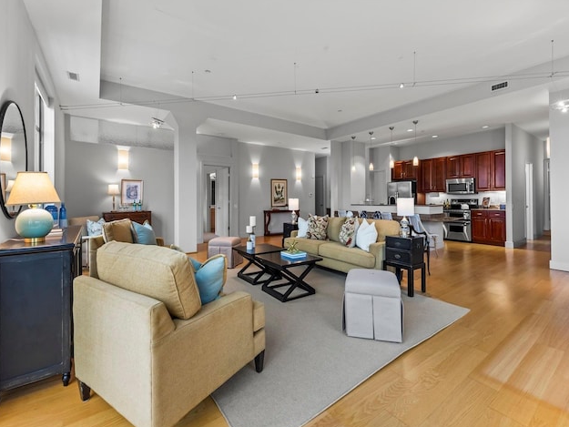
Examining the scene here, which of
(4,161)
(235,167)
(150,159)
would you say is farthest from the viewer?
(235,167)

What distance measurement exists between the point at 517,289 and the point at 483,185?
192 inches

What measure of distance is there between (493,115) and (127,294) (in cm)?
739

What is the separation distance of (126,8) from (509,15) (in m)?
4.35

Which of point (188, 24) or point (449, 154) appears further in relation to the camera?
point (449, 154)

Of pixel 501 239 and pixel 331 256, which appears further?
pixel 501 239

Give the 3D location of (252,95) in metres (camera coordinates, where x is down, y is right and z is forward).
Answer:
(-2.36, -0.63, 5.72)

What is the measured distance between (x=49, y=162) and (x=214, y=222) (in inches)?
214

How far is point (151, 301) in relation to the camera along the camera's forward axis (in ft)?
4.51

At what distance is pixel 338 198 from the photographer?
856 centimetres

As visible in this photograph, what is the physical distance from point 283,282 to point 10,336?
2873 millimetres

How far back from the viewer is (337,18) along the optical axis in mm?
3372

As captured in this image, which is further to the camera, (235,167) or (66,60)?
(235,167)

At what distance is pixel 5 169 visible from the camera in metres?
2.25

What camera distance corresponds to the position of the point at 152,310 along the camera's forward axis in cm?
131

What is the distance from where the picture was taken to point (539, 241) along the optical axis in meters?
7.57

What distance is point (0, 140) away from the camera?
2.13m

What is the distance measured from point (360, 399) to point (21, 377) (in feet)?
6.79

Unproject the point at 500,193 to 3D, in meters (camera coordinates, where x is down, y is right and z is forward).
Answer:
(-0.54, 5.85, 7.71)

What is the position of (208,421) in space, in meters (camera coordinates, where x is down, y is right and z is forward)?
(1.16, -0.42, 1.60)

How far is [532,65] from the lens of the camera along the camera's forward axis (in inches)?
176

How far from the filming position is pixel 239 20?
11.2 feet

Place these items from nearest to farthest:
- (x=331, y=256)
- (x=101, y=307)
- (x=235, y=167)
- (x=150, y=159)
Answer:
1. (x=101, y=307)
2. (x=331, y=256)
3. (x=150, y=159)
4. (x=235, y=167)
